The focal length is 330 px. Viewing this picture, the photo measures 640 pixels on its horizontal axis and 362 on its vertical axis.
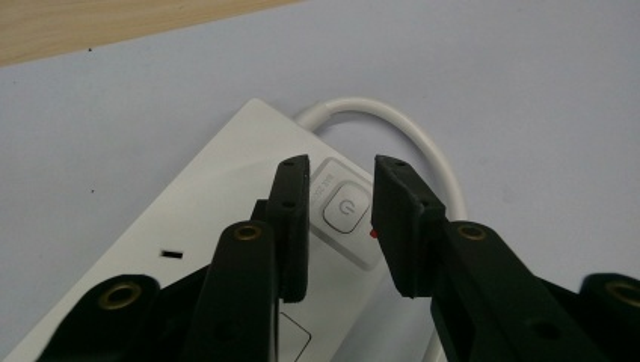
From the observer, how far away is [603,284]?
0.061 metres

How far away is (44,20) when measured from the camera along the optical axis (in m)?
0.192

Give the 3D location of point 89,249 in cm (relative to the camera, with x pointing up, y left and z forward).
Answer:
(-2.9, 9.8, 13.8)

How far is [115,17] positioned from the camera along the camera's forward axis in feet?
0.647

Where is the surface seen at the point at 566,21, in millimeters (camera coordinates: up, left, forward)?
(97, -151, 198)

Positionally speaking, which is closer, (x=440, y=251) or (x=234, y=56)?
(x=440, y=251)

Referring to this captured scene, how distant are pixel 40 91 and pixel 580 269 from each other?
271 mm

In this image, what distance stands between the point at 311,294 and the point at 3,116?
0.167 meters

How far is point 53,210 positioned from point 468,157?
0.635ft

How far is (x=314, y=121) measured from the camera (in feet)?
0.516

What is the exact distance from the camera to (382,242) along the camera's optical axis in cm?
9.7

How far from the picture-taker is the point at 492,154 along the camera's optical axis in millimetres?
165

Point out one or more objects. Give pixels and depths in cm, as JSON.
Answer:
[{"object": "square power button", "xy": [344, 207], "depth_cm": 12.3}, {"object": "white power strip", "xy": [219, 204], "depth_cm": 12.3}]

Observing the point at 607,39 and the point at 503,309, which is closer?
the point at 503,309

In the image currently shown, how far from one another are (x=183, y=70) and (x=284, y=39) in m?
0.056

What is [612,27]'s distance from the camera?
199 mm

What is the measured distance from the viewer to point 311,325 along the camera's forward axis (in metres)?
0.111

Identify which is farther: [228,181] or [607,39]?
[607,39]
